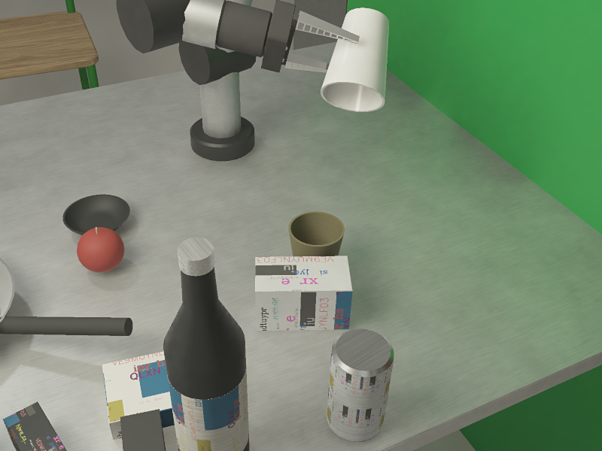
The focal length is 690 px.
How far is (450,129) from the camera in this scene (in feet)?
4.35

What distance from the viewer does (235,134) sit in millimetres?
1226

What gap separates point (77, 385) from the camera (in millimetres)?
832

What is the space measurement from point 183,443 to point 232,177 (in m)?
0.57

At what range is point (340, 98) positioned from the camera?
936 mm

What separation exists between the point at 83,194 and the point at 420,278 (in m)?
0.56

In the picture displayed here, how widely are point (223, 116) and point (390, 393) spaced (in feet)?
1.91

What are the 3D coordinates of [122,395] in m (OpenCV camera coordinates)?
(-0.203, 0.193, 0.783)

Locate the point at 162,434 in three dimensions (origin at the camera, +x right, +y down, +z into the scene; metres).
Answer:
(-0.147, 0.223, 0.734)

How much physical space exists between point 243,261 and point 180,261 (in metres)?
0.45

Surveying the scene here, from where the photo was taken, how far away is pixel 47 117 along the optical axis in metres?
1.33

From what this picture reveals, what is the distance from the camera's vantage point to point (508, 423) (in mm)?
1461

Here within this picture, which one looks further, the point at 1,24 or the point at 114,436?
the point at 1,24

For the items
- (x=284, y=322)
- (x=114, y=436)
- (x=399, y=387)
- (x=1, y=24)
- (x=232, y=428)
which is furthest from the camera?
(x=1, y=24)

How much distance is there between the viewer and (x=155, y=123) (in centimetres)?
131.8

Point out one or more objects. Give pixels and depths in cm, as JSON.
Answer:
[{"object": "bowl", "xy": [96, 213], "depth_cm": 108.9}, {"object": "box", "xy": [302, 293], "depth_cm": 86.9}, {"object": "bottle", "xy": [205, 360], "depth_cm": 61.3}, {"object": "cup", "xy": [359, 64], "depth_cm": 86.8}]

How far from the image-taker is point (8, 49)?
7.172 ft

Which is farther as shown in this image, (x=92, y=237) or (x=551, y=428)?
(x=551, y=428)
